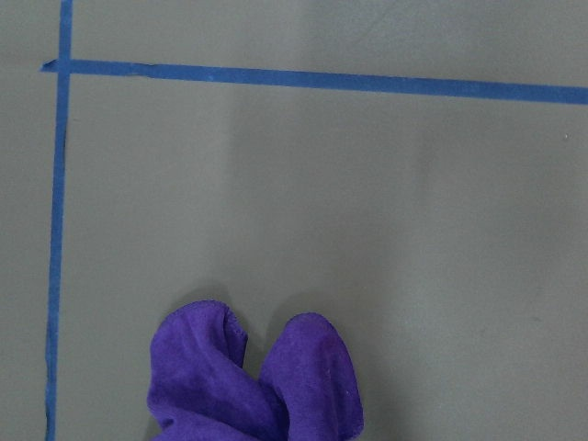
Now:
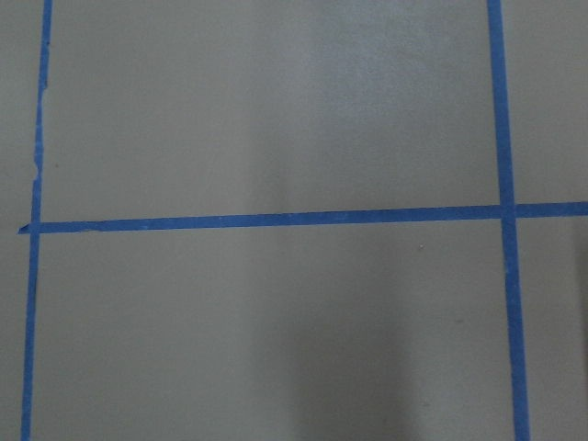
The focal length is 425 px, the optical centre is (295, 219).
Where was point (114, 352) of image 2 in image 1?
[164, 226]
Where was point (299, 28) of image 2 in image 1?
out of view
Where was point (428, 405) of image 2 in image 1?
[537, 318]
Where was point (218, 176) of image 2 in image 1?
[312, 19]
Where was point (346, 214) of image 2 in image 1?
[477, 86]
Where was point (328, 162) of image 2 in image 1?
[463, 14]
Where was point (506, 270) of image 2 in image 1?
out of view
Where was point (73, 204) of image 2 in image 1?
[115, 38]
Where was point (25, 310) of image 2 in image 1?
[51, 167]
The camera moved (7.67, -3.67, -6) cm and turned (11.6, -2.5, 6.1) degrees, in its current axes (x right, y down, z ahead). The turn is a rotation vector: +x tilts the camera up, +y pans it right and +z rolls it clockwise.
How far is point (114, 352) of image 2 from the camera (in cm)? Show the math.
In image 1: (164, 226)
Lens distortion: small
Without the rotation = (164, 226) rotated by (-11.6, 2.5, -6.1) degrees = (187, 326)
Shift in x = 187 − 114 = 73 px
Pixels from centre = 187 − 295 = -108 px
Depth = (focal length × move right − pixels from centre × move ahead) / shift = (425 × 7.67 − (-108) × (-6)) / 73 = (3259.75 − 648) / 73 = 2611.75 / 73 = 35.8 cm
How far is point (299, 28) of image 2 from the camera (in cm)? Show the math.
In image 1: out of view, so can't triangulate
Depth by eye ≈ 35.1 cm
